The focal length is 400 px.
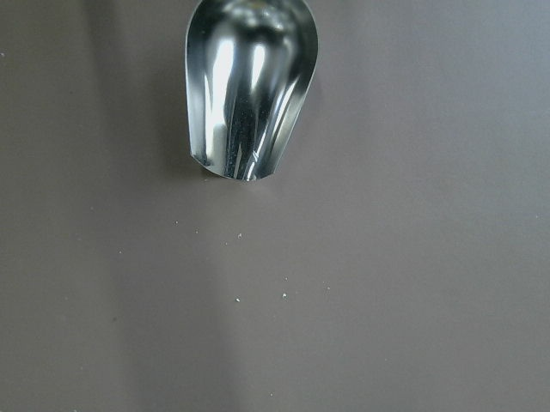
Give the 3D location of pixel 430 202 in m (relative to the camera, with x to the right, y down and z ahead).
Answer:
(0.127, -0.001, 0.327)

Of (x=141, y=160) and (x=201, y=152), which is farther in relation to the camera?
(x=141, y=160)

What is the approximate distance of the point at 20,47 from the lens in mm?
323

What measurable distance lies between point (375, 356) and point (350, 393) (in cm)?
3.8

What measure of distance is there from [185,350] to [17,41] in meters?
0.290

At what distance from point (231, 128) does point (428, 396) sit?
277 millimetres

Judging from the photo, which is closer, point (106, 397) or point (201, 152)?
point (201, 152)

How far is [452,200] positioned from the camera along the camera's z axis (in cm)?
32.7

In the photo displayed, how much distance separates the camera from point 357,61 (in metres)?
0.321

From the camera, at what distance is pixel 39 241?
0.332 meters

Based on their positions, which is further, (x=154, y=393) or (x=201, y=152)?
(x=154, y=393)

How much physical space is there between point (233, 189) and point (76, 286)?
0.155 m

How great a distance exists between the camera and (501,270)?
32.9cm

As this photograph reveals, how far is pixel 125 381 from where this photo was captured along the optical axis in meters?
0.337

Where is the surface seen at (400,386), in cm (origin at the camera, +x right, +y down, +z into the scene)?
(10.6, 15.4, 33.6)

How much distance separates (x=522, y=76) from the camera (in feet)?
1.053

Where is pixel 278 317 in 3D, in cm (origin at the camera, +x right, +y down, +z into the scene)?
(0.2, 9.4, 33.3)

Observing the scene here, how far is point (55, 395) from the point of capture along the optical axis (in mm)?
339

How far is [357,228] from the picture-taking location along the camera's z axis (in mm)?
329

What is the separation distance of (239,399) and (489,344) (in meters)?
0.216

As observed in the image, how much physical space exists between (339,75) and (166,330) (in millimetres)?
256
